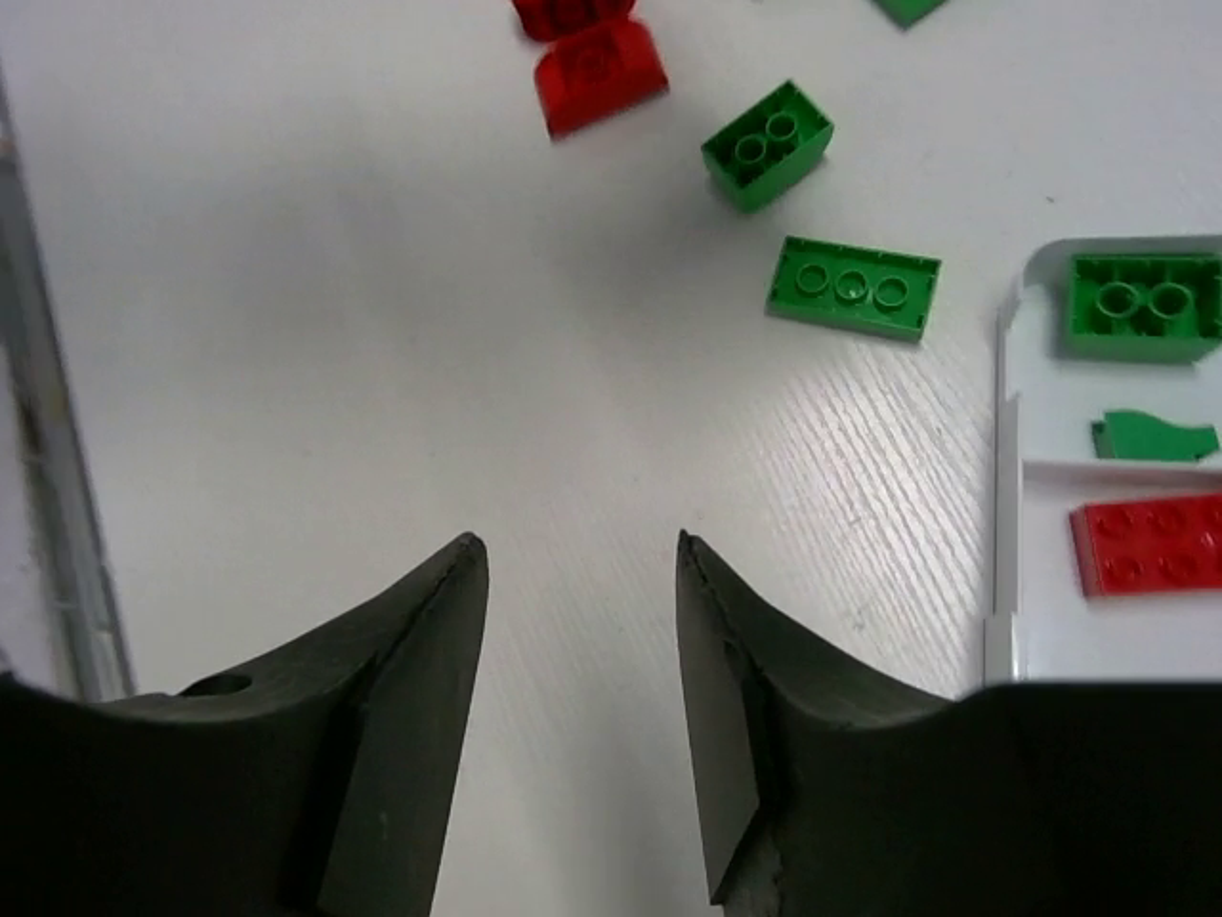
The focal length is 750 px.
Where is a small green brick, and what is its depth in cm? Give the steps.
Pixel: (1138, 306)
Endpoints: (1142, 256), (1142, 362)
Size in pixels = 362 − 256 = 106 px
True size ≈ 3.7 cm
Distance = focal length × true size ÷ size in pixels = 750 × 3.7 ÷ 106 = 26.2 cm
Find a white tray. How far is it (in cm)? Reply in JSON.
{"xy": [1045, 635], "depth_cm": 26.9}
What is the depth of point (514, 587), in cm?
33.4
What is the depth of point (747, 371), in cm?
32.3
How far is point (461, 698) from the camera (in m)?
0.129
